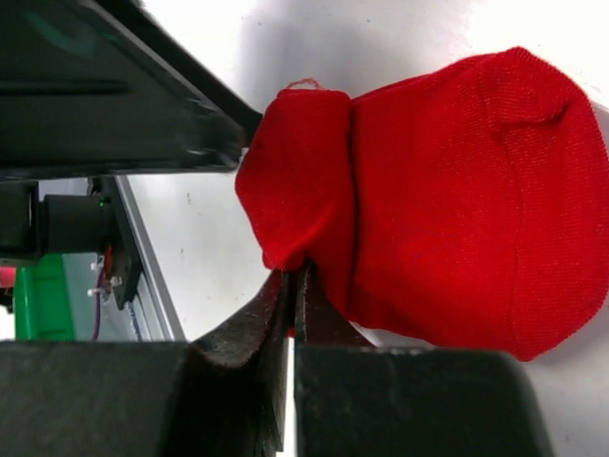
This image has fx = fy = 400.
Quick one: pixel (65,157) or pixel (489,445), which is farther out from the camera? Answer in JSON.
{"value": "pixel (65,157)"}
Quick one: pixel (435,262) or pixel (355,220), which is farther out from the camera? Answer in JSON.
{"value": "pixel (355,220)"}
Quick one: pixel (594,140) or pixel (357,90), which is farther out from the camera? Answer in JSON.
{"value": "pixel (357,90)"}
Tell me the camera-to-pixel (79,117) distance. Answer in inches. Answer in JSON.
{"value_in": 4}
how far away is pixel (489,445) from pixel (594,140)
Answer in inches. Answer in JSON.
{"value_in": 3}
